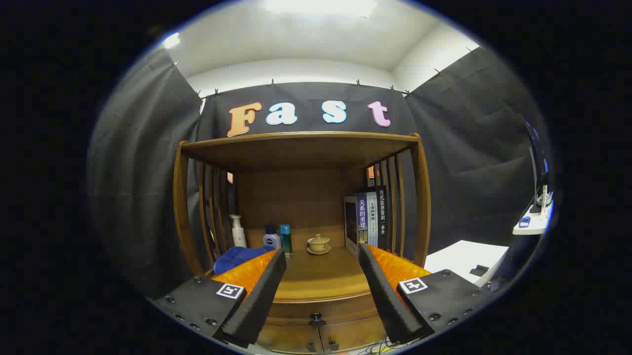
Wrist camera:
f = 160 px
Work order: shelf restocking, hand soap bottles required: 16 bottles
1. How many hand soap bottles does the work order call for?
The work order calls for 16 bottles of hand soap.
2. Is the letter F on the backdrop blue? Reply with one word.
No
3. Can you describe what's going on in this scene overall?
A two-jawed gripper with orange parts faces a wooden cabinet with an open shelf holding bottles, a lidded cup, a blue cloth and some books. Dark sheets hang behind and around it, and colourful letters spelling "Fast" appear above the cabinet.
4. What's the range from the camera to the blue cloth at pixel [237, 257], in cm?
about 37.6 centimeters
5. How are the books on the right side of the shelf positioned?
Standing upright
